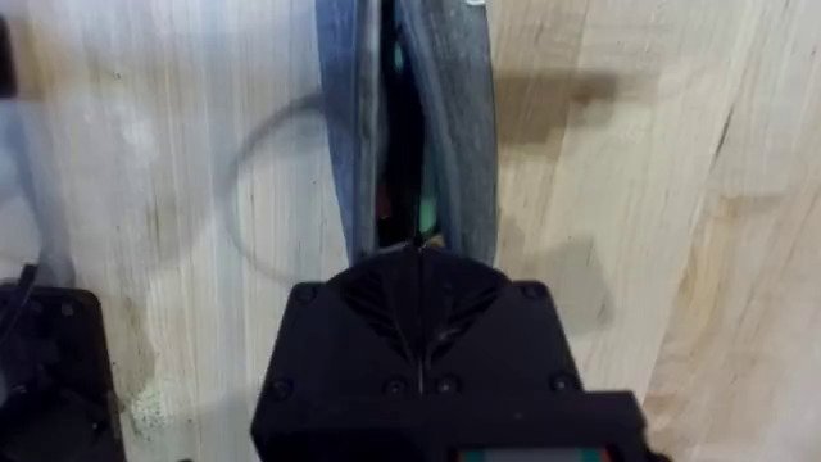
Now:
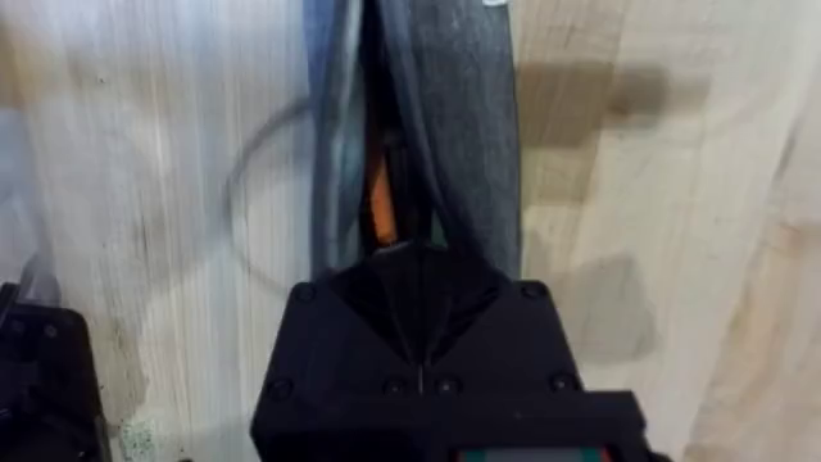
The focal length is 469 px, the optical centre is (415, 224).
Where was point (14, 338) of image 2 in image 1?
[32, 317]
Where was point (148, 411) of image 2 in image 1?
[157, 384]
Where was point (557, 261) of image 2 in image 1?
[529, 238]
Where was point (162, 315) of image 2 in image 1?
[172, 292]
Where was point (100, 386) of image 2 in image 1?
[112, 363]
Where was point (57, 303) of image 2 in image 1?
[72, 284]
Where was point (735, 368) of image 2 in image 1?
[686, 325]
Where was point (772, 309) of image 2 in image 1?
[715, 271]
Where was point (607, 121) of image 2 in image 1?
[571, 108]
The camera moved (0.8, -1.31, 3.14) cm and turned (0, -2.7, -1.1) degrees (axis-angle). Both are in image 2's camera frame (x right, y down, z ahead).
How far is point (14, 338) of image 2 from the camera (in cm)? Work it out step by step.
In image 1: (32, 317)
Lens distortion: small
With the camera's turn undone = (32, 317) rotated by (0, 2.7, 1.1) degrees = (66, 307)
Parallax in x = 66 - 14 = 52 px
Pixels from centre = 66 - 415 = -349 px
Depth = (focal length × move right - pixels from centre × move ahead) / parallax = (469 × 0.8 - (-349) × 3.14) / 52 = (375.2 - (-1095.86)) / 52 = 1471.06 / 52 = 28.3 cm
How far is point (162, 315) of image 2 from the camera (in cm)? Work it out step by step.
In image 1: (172, 292)
Lens distortion: small
With the camera's turn undone = (172, 292) rotated by (0, 2.7, 1.1) degrees = (198, 286)
Parallax in x = 198 - 162 = 36 px
Pixels from centre = 198 - 415 = -217 px
Depth = (focal length × move right - pixels from centre × move ahead) / parallax = (469 × 0.8 - (-217) × 3.14) / 36 = (375.2 - (-681.38)) / 36 = 1056.58 / 36 = 29.3 cm
